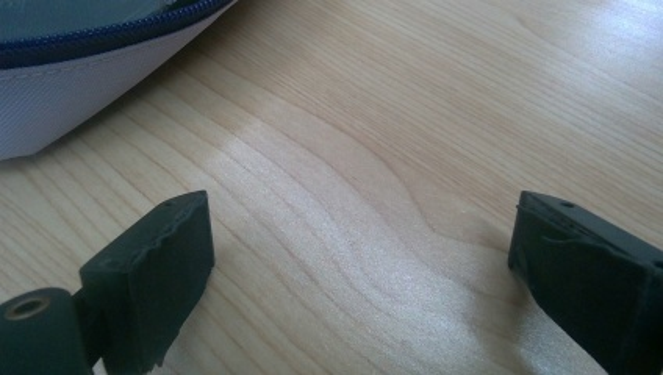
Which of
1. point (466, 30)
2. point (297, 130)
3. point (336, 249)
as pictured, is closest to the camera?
point (336, 249)

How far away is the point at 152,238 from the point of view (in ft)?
0.20

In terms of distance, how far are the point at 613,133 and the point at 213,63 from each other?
15.2 centimetres

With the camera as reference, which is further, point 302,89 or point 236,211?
point 302,89

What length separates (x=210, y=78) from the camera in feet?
0.44

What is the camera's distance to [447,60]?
0.14m

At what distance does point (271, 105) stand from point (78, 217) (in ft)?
0.24

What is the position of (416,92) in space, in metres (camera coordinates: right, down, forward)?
(0.033, -0.036, 0.129)

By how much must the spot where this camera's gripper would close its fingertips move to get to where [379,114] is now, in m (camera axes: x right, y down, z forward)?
(0.009, -0.033, 0.012)

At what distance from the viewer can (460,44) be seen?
5.56 inches

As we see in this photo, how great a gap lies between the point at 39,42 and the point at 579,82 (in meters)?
0.18

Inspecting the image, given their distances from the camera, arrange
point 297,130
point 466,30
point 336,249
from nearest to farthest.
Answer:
point 336,249 → point 297,130 → point 466,30

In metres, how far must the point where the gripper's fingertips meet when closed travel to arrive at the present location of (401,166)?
0.02

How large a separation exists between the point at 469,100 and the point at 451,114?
0.01 metres

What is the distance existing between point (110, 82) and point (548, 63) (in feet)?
0.53

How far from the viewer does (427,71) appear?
0.13 metres

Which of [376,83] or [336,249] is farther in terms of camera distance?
[376,83]

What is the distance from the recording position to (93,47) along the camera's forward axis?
0.314ft

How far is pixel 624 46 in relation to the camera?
14.0 centimetres

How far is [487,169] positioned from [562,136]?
32 millimetres

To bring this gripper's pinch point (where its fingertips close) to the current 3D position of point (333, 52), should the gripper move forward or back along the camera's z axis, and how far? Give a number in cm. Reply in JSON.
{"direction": "forward", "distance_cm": 2.7}

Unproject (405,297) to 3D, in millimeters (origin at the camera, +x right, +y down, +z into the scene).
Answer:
(21, 31, 94)

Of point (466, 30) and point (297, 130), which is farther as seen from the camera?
point (466, 30)

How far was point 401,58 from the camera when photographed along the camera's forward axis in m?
0.14

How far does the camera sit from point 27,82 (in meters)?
0.09

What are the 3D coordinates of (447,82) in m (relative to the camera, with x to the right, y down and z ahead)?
(0.045, -0.041, 0.131)

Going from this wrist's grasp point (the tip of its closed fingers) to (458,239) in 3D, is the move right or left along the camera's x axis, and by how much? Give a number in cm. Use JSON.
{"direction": "right", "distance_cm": 2.9}
